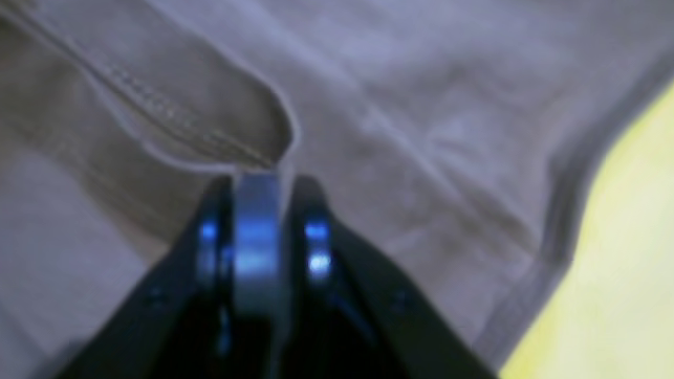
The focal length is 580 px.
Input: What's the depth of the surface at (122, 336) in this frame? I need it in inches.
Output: 2.7 inches
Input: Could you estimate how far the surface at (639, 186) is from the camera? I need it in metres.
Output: 0.204 metres
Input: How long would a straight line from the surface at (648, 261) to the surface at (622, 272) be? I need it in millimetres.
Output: 12 millimetres
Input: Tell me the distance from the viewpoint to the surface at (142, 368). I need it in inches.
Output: 2.5 inches
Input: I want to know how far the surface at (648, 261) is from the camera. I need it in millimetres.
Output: 204 millimetres
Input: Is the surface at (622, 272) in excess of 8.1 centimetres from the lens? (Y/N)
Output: Y
